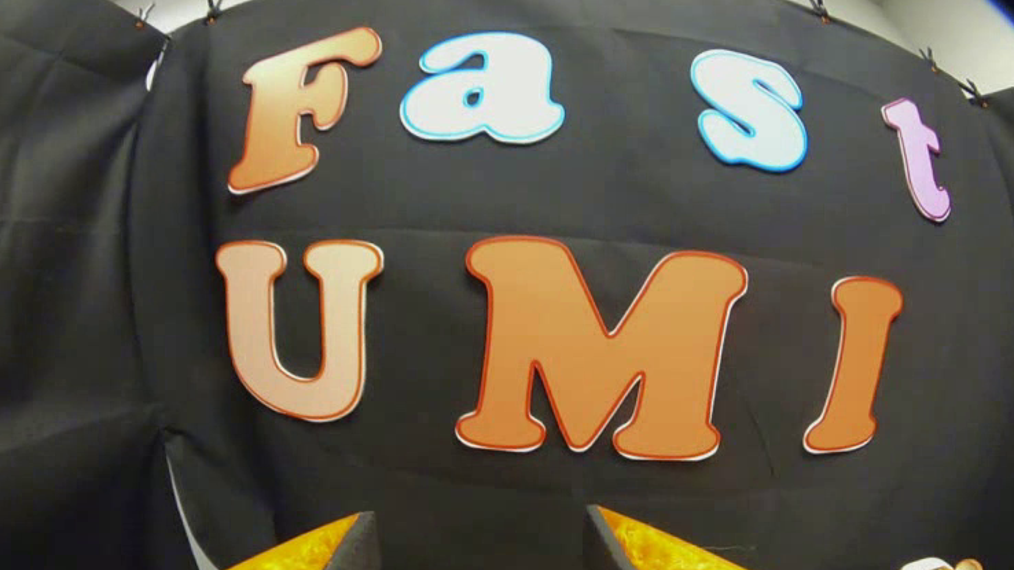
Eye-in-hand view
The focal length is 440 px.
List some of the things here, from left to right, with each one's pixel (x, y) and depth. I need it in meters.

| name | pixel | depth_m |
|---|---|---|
| orange letter cutout | [307, 80] | 0.600 |
| orange letter cutout | [342, 269] | 0.606 |
| blue letter cutout | [509, 100] | 0.547 |
| orange letter cutout | [543, 316] | 0.554 |
| blue letter cutout | [753, 120] | 0.479 |

